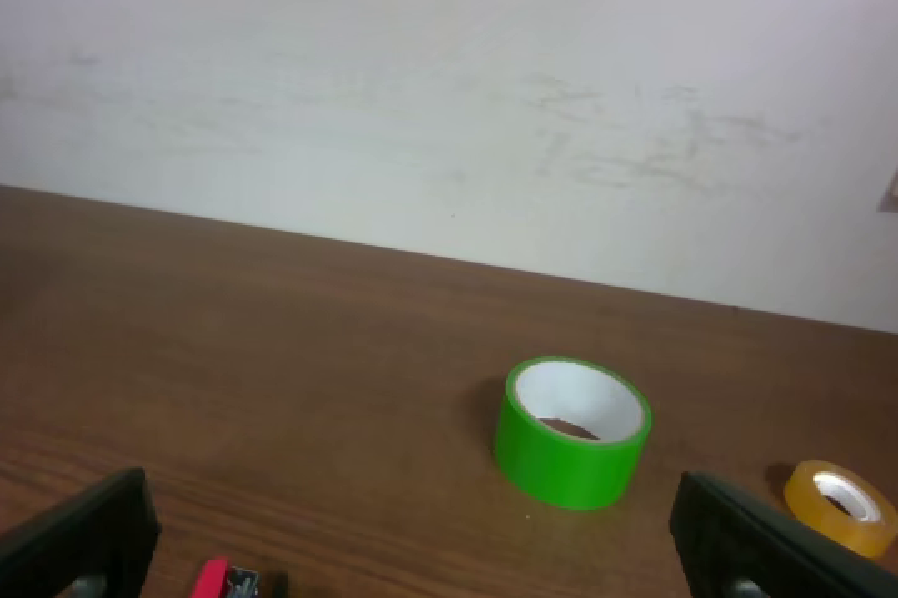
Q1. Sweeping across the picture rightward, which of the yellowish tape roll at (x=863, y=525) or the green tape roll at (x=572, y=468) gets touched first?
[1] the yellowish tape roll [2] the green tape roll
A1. [2]

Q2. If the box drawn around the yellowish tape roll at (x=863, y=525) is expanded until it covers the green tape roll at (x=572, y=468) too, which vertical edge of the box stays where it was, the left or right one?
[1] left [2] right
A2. [2]

